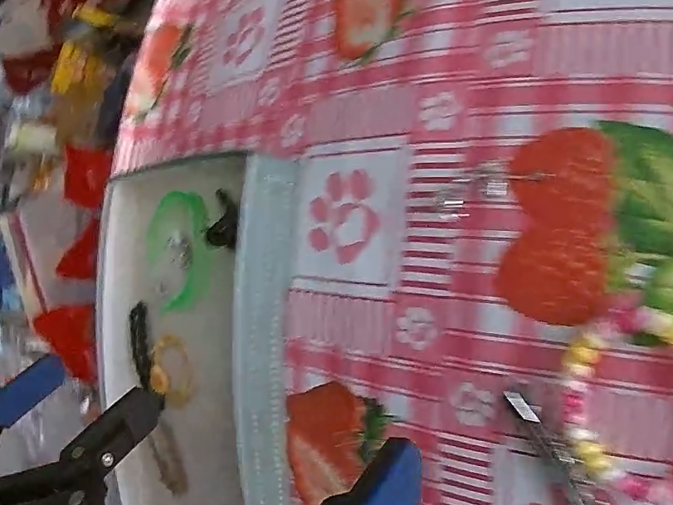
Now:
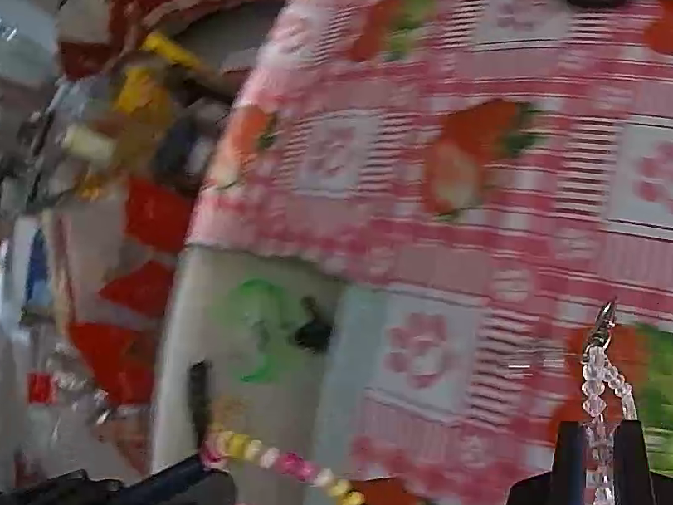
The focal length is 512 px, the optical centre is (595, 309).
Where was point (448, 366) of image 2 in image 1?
[375, 227]
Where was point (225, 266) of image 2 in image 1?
[145, 191]
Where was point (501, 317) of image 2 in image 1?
[429, 152]
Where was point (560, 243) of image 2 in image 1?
[493, 51]
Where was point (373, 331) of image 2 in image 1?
[293, 210]
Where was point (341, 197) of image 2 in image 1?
[253, 79]
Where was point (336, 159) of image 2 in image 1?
[246, 44]
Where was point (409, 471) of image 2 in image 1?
[347, 369]
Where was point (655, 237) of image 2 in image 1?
[611, 20]
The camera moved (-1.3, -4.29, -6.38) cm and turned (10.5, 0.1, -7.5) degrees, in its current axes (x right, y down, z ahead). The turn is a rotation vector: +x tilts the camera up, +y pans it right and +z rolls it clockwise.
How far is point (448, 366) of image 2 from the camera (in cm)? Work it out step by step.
Match in image 1: (375, 227)
Lens distortion: too large to triangulate
Estimated depth ≈ 28.3 cm
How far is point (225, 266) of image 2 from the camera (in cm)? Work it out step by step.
Match in image 1: (145, 191)
Lens distortion: too large to triangulate
Estimated depth ≈ 34.0 cm
